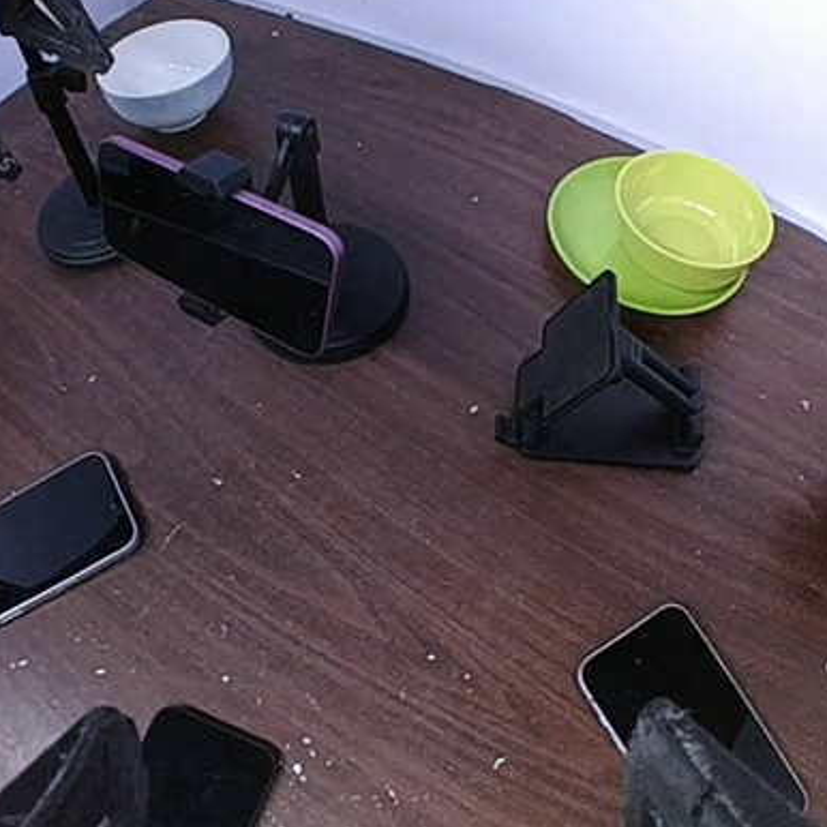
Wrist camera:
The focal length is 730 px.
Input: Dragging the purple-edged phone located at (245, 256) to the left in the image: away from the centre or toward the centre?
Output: away from the centre
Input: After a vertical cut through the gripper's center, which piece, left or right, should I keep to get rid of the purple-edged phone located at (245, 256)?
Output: right
